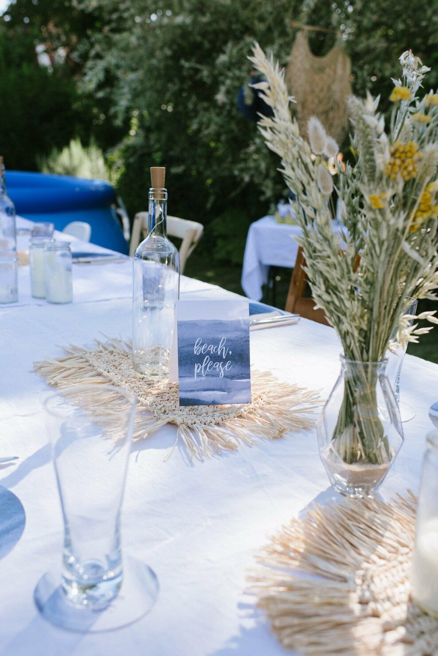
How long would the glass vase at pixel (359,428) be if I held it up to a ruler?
About 13.9 cm.
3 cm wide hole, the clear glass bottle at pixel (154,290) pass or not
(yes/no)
No.
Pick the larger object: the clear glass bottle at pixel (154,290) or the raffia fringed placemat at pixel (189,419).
The raffia fringed placemat.
